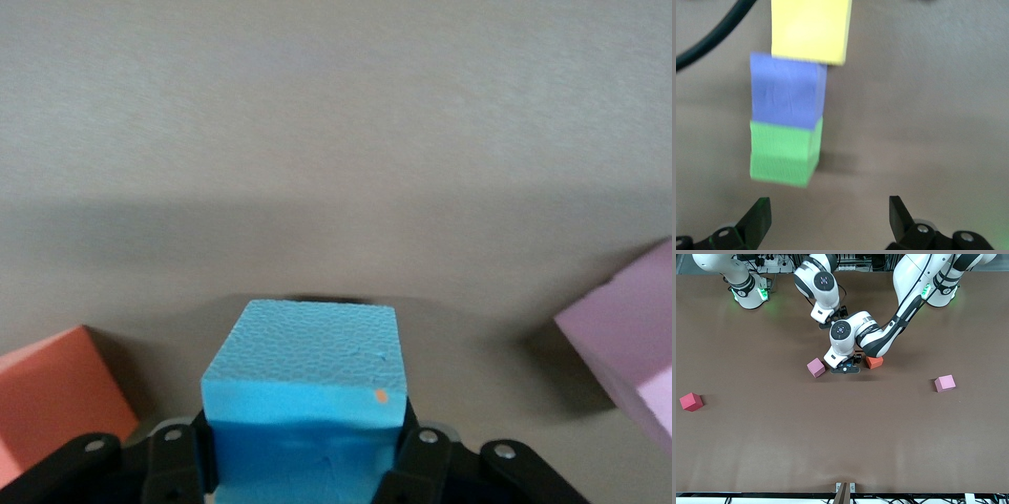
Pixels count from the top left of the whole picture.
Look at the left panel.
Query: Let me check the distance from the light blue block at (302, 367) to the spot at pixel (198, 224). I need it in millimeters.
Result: 94
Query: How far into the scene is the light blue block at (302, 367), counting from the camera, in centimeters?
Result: 12.1
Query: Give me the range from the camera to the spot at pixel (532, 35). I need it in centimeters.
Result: 15.7
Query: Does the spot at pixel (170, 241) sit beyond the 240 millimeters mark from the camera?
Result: nope
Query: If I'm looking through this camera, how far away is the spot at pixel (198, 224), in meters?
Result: 0.183
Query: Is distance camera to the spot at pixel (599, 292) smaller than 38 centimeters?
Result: yep
